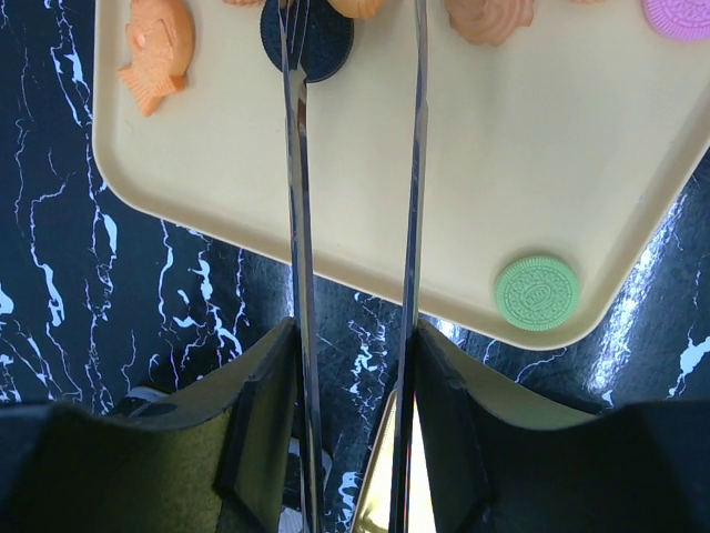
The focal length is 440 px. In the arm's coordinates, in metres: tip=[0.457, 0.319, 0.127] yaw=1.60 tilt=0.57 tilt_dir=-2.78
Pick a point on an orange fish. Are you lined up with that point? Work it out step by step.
Orange fish: pixel (159, 30)
Going straight down, the gripper lands at: (395, 242)
Offset right in the image ~ -0.119 m
Offset up in the image ~ 0.112 m
Image right, in the arm's axes = (cos(yaw), sin(yaw)) = (cos(1.60), sin(1.60)) = (-0.029, 1.000)
Image up, in the arm's axes = (-sin(yaw), cos(yaw)) = (-1.000, -0.029)
Move = offset right * image right + offset up * image up = -0.119 * (-0.029, 1.000) + 0.112 * (-1.000, -0.029) = (-0.109, -0.122) m
New position = tip + move = (0.457, 0.319) + (-0.109, -0.122) = (0.348, 0.197) m
Distance to move = sqrt((-0.109)**2 + (-0.122)**2) = 0.164 m
Lined up (within 0.02 m)? 0.164 >= 0.02, so no
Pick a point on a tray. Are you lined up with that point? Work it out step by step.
Tray: pixel (570, 130)
Going straight down, the gripper lands at: (395, 242)
Offset right in the image ~ 0.086 m
Offset up in the image ~ 0.062 m
Image right, in the arm's axes = (cos(yaw), sin(yaw)) = (cos(1.60), sin(1.60)) = (-0.029, 1.000)
Image up, in the arm's axes = (-sin(yaw), cos(yaw)) = (-1.000, -0.029)
Move = offset right * image right + offset up * image up = 0.086 * (-0.029, 1.000) + 0.062 * (-1.000, -0.029) = (-0.064, 0.084) m
New position = tip + move = (0.457, 0.319) + (-0.064, 0.084) = (0.393, 0.403) m
Distance to move = sqrt((-0.064)**2 + 0.084**2) = 0.106 m
Lined up (within 0.02 m)? 0.106 >= 0.02, so no
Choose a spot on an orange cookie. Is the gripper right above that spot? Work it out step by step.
Orange cookie: pixel (482, 21)
Going straight down, the gripper lands at: (395, 242)
Offset right in the image ~ 0.039 m
Offset up in the image ~ 0.109 m
Image right, in the arm's axes = (cos(yaw), sin(yaw)) = (cos(1.60), sin(1.60)) = (-0.029, 1.000)
Image up, in the arm's axes = (-sin(yaw), cos(yaw)) = (-1.000, -0.029)
Move = offset right * image right + offset up * image up = 0.039 * (-0.029, 1.000) + 0.109 * (-1.000, -0.029) = (-0.110, 0.036) m
New position = tip + move = (0.457, 0.319) + (-0.110, 0.036) = (0.347, 0.355) m
Distance to move = sqrt((-0.110)**2 + 0.036**2) = 0.116 m
Lined up (within 0.02 m)? 0.116 >= 0.02, so no
